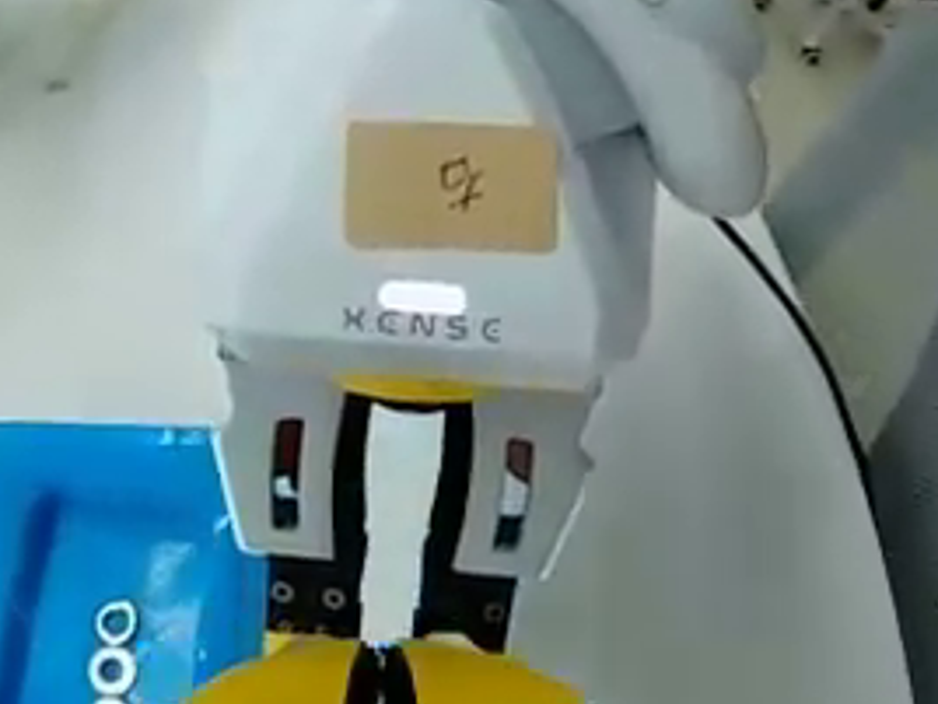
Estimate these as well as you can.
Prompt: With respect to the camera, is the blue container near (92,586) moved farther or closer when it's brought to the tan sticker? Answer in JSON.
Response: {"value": "closer"}

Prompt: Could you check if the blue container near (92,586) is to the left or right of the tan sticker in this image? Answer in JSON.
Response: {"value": "left"}

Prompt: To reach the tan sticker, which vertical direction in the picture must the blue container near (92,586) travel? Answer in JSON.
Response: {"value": "up"}

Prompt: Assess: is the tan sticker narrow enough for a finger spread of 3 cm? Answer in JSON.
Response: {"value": true}

